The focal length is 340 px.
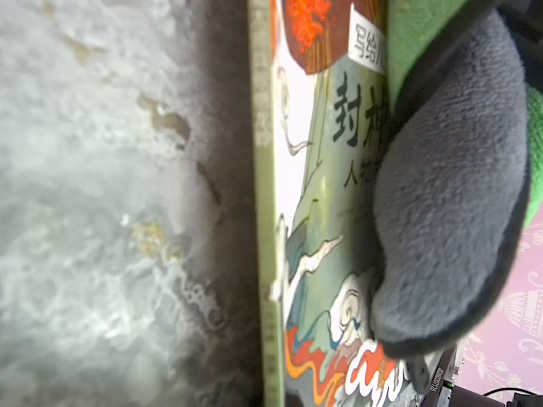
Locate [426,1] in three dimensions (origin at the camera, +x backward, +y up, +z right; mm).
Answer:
(-99, 54, 45)

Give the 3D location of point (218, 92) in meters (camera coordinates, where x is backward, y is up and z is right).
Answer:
(-0.072, 0.021, -0.011)

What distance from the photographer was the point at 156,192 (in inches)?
2.45

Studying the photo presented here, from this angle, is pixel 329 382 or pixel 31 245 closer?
pixel 31 245

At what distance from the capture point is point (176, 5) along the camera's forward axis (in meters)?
0.06

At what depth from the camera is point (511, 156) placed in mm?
99

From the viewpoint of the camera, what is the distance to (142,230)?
61 mm

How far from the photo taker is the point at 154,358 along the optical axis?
66mm

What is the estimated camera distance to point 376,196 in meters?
0.12

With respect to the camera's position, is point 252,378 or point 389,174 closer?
point 252,378

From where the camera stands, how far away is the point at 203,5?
0.218 feet

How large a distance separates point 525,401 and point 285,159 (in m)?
0.41

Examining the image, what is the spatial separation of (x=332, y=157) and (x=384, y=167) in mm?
26

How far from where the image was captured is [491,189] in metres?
0.10

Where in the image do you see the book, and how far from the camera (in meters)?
(310, 214), 0.095 meters

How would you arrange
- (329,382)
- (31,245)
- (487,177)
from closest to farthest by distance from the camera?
1. (31,245)
2. (487,177)
3. (329,382)

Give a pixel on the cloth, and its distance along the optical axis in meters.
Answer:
(448,214), 0.101 meters

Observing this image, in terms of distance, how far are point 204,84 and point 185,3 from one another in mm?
13

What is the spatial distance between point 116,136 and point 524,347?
75.2cm
